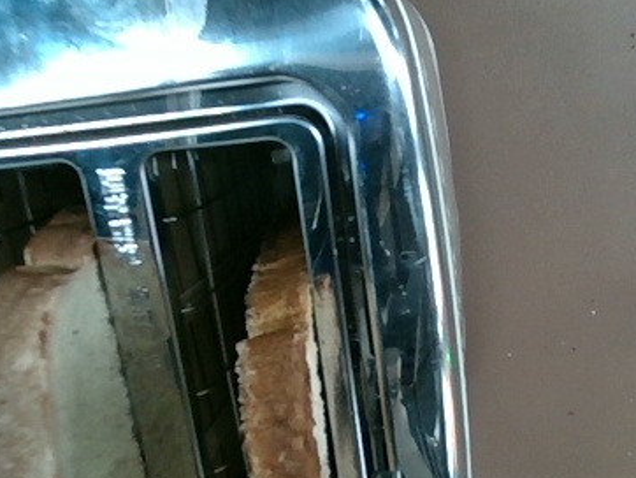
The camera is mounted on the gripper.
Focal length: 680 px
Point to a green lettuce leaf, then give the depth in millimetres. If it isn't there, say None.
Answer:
None
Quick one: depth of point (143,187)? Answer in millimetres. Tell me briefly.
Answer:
The camera is separated from point (143,187) by 162 mm.
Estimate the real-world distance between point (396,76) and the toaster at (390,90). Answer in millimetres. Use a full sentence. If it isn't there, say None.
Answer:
The segment joining point (396,76) and the toaster at (390,90) has a length of 3 mm.
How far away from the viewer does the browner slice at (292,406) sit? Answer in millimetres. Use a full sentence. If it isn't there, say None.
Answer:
The range from the camera to the browner slice at (292,406) is 135 mm.
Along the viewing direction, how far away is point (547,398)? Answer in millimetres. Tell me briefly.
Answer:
Judging by eye, point (547,398) is 351 mm from the camera.
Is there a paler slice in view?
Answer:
Yep
